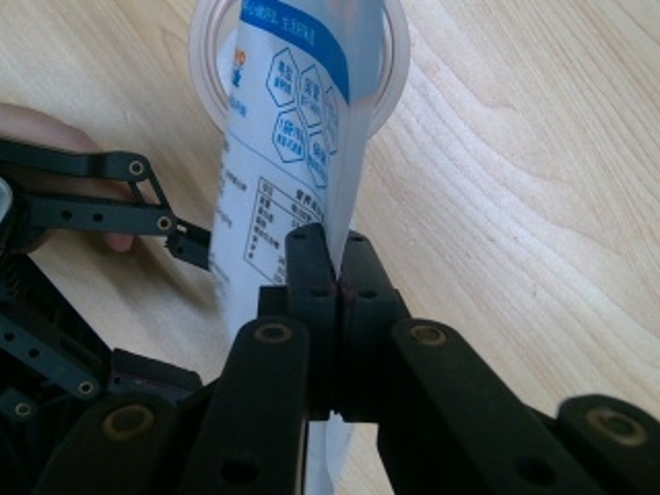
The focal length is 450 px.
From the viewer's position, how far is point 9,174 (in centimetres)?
13.9

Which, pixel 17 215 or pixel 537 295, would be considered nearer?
pixel 17 215

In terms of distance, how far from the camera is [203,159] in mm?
245

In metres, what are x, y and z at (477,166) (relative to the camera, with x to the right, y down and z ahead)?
(0.083, -0.047, 0.265)

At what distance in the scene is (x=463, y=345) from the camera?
2.88 inches

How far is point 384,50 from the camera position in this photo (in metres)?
0.164

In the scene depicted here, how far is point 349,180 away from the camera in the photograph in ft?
0.306

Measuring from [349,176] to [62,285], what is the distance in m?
0.219

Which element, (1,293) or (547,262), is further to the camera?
(547,262)

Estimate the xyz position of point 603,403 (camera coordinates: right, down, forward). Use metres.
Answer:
(0.036, 0.020, 0.062)

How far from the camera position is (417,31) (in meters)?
0.253

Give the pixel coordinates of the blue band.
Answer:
(304,36)

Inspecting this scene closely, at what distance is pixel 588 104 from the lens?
0.884 ft

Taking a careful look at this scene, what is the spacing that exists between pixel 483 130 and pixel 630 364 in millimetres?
169

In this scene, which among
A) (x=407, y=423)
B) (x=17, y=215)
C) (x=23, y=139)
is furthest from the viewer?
(x=23, y=139)

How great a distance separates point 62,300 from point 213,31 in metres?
0.196

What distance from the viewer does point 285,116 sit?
4.61 inches

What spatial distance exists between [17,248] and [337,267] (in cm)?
12.0
